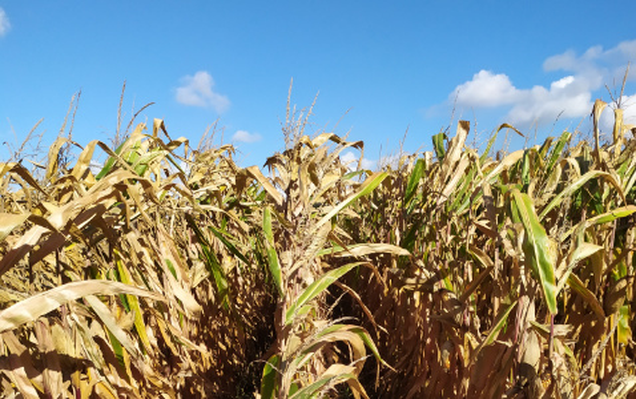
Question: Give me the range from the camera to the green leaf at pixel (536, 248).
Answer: 262.1 centimetres

